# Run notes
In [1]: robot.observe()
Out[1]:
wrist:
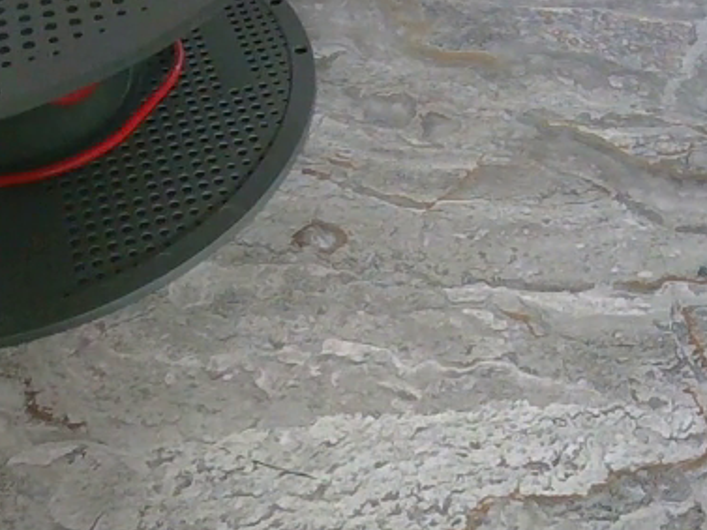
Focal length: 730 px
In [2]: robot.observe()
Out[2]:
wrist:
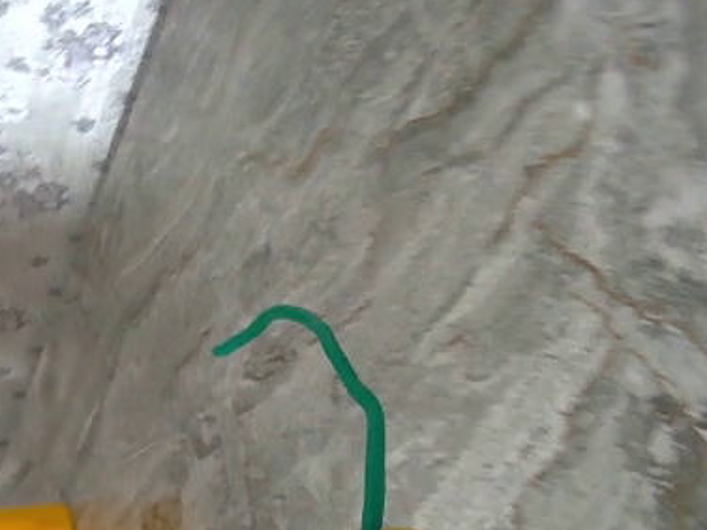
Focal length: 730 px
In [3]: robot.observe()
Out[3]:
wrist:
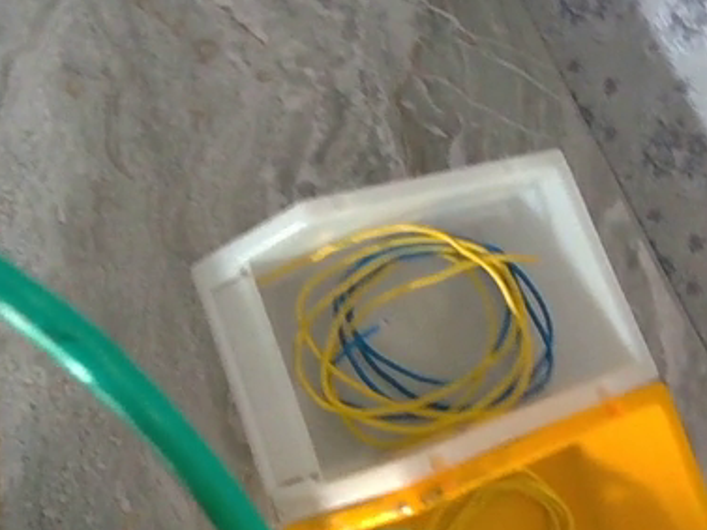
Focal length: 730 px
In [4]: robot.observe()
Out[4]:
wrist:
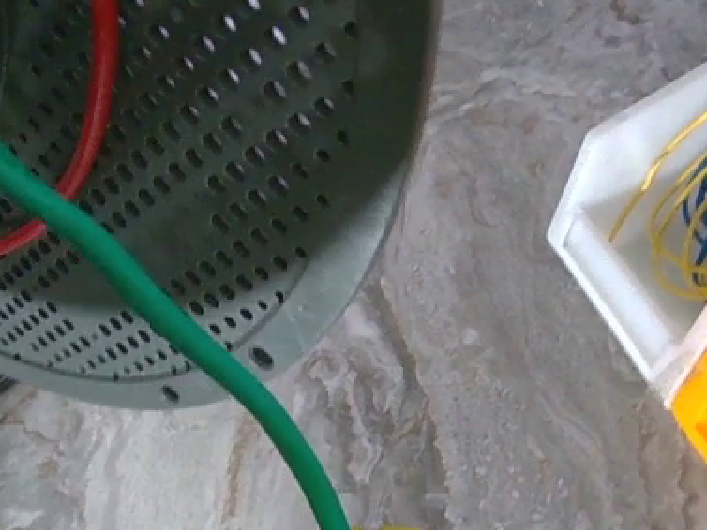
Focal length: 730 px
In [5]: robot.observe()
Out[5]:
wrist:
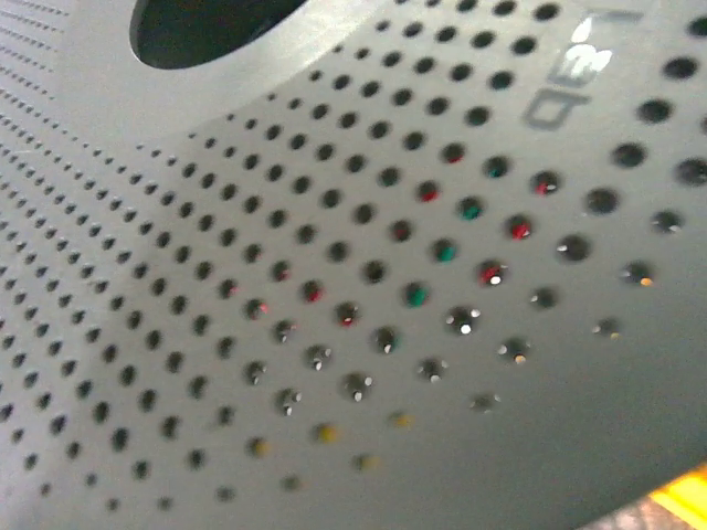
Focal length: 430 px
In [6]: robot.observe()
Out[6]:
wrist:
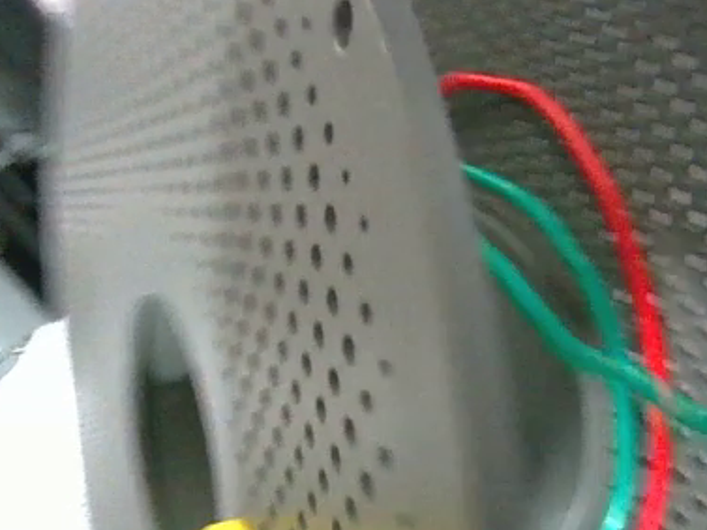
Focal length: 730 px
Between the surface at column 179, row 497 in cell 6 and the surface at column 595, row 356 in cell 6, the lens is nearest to the surface at column 595, row 356 in cell 6.
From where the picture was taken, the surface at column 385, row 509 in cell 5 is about 4.4 centimetres away.
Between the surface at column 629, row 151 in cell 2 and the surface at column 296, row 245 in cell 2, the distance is 14.4 centimetres.
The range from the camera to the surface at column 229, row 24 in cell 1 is 25.7 centimetres.
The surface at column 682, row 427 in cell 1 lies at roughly 16.5 centimetres from the camera.
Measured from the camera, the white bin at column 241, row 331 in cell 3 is 31.9 centimetres away.
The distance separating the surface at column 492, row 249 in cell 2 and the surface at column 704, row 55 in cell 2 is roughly 7.3 centimetres.
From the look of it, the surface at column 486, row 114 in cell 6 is 15.1 centimetres from the camera.
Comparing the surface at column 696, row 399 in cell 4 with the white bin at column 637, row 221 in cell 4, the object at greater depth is the white bin at column 637, row 221 in cell 4.
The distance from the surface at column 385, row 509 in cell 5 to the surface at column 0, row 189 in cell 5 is 12.6 centimetres.
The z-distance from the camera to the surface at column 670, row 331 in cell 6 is 12.4 centimetres.
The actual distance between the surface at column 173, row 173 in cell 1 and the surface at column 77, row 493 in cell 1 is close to 9.5 centimetres.
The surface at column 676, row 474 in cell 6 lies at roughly 12.6 centimetres from the camera.
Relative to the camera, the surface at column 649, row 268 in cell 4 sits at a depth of 36.0 centimetres.
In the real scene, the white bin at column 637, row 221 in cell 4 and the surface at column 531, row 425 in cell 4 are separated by 11.9 centimetres, point to point.
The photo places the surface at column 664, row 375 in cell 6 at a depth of 12.5 centimetres.
